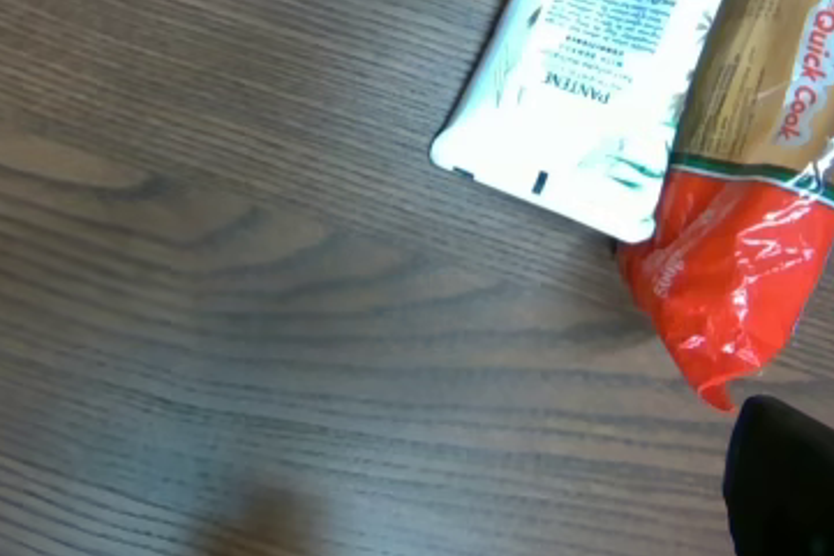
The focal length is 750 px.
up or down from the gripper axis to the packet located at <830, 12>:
up
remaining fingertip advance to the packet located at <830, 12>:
137 mm
